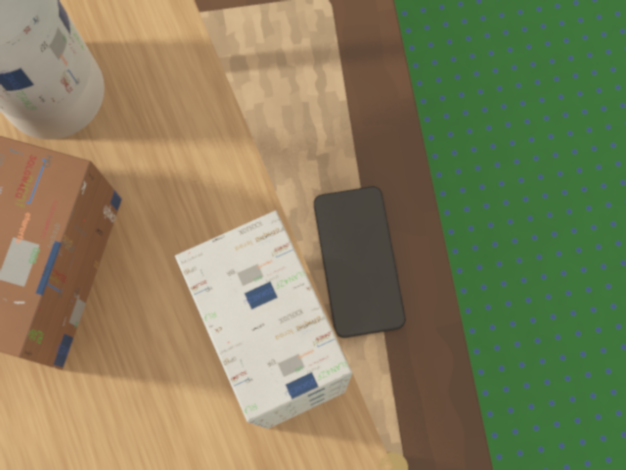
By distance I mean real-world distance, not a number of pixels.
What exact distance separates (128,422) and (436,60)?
129.5cm

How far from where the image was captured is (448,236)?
1.680 meters

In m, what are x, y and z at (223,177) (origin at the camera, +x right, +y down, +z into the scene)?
(-0.064, -0.041, 0.649)

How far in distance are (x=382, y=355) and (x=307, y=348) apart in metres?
0.499

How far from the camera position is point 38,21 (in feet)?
1.715

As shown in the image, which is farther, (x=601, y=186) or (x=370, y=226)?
(x=601, y=186)

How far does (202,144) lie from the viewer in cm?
65.5

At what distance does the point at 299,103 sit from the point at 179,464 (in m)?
0.508

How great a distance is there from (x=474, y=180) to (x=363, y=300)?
81.7cm

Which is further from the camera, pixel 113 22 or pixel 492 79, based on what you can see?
pixel 492 79

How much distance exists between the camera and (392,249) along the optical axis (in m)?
0.960

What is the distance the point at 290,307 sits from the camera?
1.503ft

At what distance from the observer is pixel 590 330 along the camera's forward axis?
1.637 meters

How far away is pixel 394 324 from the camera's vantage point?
3.085 feet

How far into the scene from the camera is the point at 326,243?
37.83 inches

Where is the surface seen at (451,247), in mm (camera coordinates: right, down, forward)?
(257, 23, 1675)

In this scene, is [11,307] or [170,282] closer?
[11,307]

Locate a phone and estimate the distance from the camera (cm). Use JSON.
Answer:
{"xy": [359, 262], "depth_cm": 95.6}
